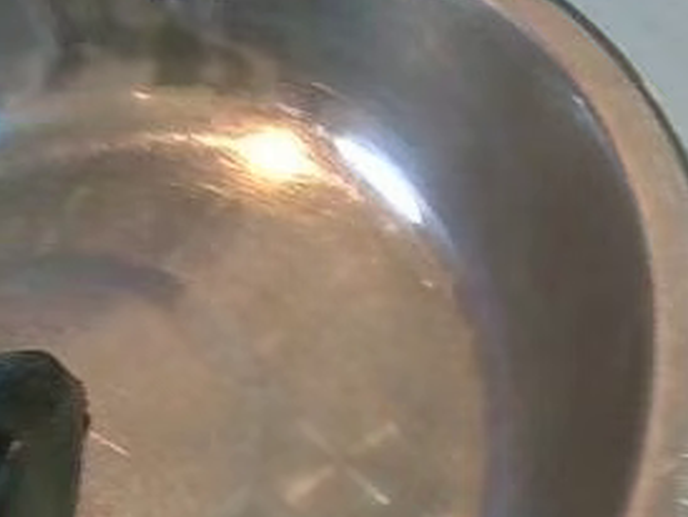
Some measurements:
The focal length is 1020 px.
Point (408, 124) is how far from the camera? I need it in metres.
I'd say 0.137 m.
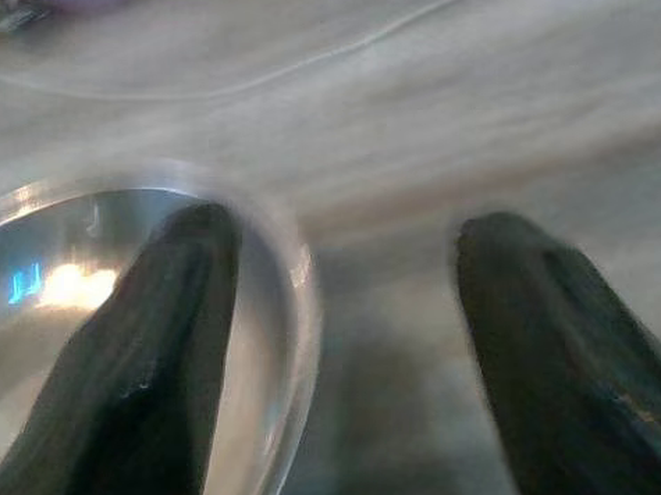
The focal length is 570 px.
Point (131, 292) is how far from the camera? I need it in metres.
I'd say 0.070 m.
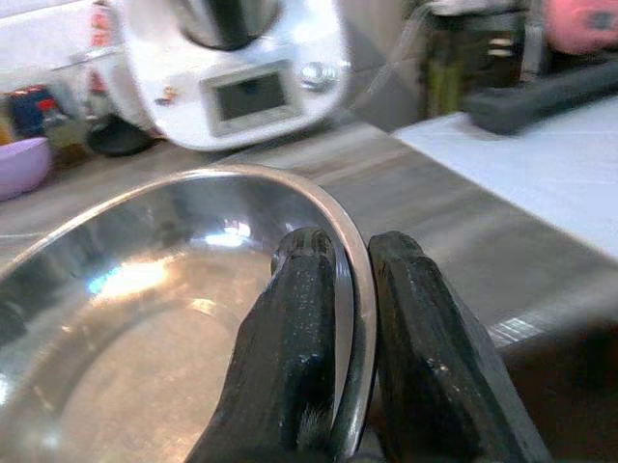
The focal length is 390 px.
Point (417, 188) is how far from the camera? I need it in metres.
I'd say 0.328 m.
